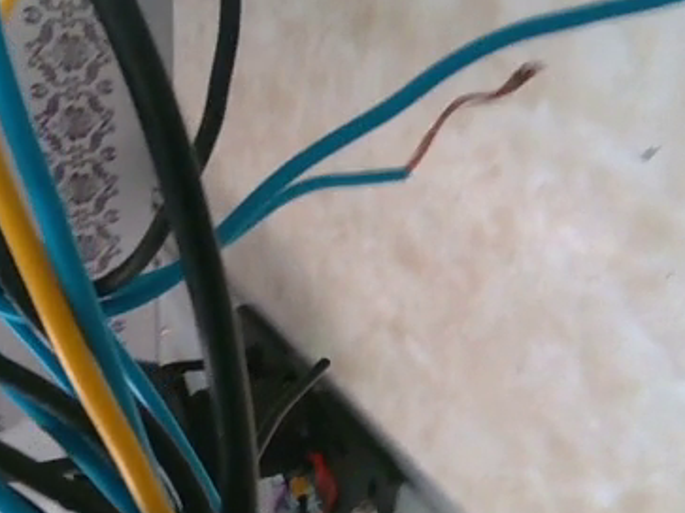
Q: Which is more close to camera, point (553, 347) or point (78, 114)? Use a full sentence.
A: From the camera's viewpoint, the closer of point (553, 347) and point (78, 114) is point (553, 347).
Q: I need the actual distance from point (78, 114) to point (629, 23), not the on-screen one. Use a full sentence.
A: The actual distance between point (78, 114) and point (629, 23) is close to 0.50 meters.
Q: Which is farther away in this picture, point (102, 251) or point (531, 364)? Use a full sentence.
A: Of point (102, 251) and point (531, 364), the one sitting further away is point (102, 251).
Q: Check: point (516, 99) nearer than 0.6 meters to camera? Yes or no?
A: Yes
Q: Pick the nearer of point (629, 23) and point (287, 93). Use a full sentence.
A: Between point (287, 93) and point (629, 23), the nearer to the camera turns out to be point (629, 23).
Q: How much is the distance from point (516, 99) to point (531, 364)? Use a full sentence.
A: The distance separating point (516, 99) and point (531, 364) is roughly 0.10 meters.
